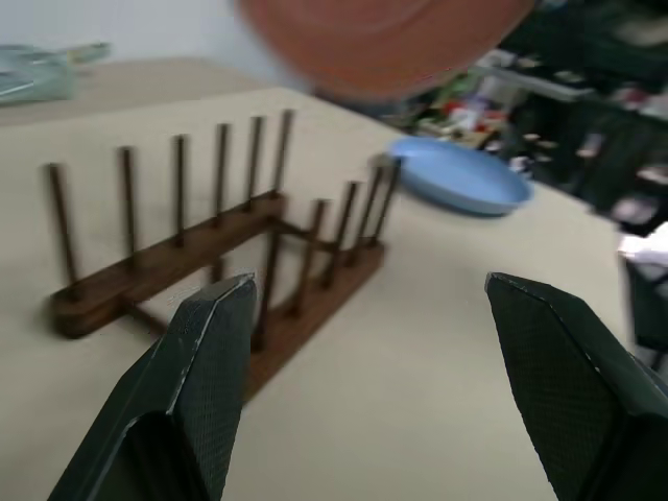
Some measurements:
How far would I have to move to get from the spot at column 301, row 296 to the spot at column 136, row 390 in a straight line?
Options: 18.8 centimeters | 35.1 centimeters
18.8 centimeters
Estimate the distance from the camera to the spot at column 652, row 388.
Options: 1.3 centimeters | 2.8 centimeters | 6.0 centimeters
6.0 centimeters
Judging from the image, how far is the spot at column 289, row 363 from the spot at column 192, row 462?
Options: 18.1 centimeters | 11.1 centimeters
18.1 centimeters
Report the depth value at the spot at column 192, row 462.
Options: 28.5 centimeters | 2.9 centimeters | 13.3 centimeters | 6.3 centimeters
6.3 centimeters
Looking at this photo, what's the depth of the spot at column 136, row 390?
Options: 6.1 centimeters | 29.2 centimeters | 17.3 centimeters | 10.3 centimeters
6.1 centimeters
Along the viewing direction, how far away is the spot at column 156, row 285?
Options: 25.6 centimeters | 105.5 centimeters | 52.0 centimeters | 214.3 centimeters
25.6 centimeters
